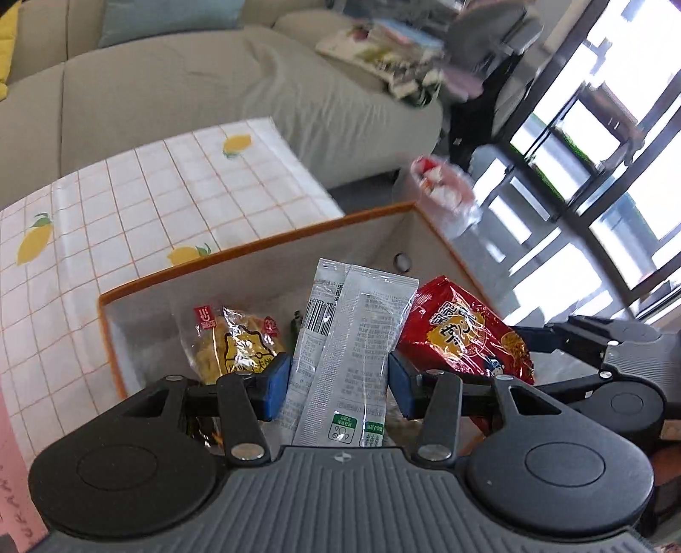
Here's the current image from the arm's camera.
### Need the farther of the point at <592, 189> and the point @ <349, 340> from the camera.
point at <592, 189>

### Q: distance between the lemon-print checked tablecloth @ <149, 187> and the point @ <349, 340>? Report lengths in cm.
35.1

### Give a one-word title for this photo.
Gripping

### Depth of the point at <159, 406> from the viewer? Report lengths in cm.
7.9

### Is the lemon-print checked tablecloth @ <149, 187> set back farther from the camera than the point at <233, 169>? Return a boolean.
false

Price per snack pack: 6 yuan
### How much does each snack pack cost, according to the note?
6 yuan

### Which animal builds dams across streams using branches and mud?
The beaver

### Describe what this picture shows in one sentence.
A black gripper with blue pads is at a box of packaged items on a table with a patterned cloth, with a sofa and bright windows behind.

